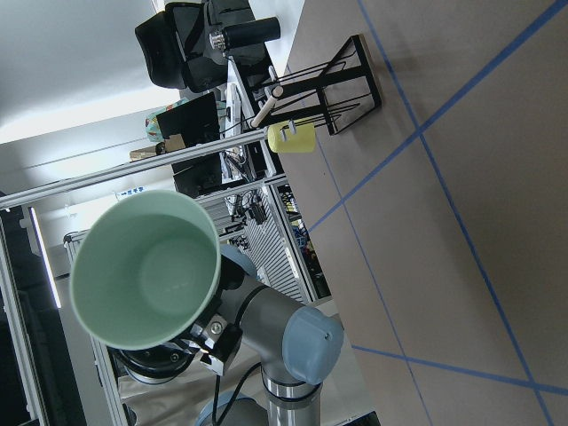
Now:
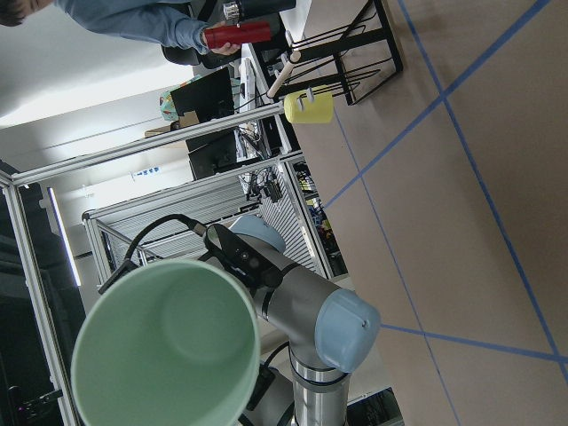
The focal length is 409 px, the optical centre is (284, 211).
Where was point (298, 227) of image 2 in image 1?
[282, 248]
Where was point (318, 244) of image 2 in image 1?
[302, 265]
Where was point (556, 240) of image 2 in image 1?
[526, 271]
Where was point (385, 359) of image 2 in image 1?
[369, 384]
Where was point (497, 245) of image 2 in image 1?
[473, 274]
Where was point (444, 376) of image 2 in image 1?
[426, 402]
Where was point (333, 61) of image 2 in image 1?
[315, 93]
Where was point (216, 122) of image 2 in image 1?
[202, 147]
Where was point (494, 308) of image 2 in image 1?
[472, 335]
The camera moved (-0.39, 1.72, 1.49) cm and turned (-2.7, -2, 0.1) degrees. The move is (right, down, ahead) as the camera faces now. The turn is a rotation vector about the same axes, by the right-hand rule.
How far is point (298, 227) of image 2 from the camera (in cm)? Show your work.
Match in image 1: (282, 248)
Lens distortion: small
Without the rotation = (282, 248) rotated by (2.7, 2, -0.1) degrees = (296, 229)
Parallax in x = 296 - 298 = -2 px, too small to triangulate
Depth: about 206.7 cm
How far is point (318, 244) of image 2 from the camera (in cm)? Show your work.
Match in image 1: (302, 265)
Lens distortion: small
Without the rotation = (302, 265) rotated by (2.7, 2, -0.1) degrees = (316, 246)
Parallax in x = 316 - 318 = -2 px, too small to triangulate
Depth: about 203.2 cm
